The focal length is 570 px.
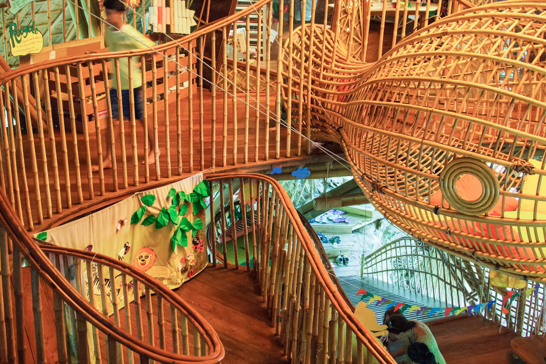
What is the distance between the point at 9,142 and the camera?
3299mm

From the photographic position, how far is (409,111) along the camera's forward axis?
10.0 feet

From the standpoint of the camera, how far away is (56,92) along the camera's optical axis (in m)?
4.01

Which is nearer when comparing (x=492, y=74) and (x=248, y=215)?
(x=492, y=74)

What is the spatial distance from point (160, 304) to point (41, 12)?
38.6 feet

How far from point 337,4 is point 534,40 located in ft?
6.85

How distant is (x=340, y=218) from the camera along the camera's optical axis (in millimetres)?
10439

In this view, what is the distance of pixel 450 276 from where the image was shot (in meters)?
7.02

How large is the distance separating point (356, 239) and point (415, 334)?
20.3 ft

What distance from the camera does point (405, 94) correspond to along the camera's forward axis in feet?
9.61

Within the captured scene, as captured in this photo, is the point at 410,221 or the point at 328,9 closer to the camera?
the point at 410,221

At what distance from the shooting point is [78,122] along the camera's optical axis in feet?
14.7

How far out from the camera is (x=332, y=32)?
4.31 m

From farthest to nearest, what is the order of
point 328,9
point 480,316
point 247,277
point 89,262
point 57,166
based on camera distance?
point 328,9 → point 480,316 → point 247,277 → point 57,166 → point 89,262

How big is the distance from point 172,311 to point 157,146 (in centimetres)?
157

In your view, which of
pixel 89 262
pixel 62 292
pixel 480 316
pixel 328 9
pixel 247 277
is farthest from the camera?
pixel 328 9

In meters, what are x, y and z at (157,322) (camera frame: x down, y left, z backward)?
(0.83, 0.69, -3.45)

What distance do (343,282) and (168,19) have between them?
4.69 m

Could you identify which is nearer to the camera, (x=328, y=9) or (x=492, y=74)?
(x=492, y=74)

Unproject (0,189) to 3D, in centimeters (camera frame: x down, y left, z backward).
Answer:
(2, 94, -197)

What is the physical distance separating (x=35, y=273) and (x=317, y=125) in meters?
2.83

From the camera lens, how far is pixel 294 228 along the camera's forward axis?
10.6 ft

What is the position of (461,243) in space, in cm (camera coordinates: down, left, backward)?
(30, -93, -279)
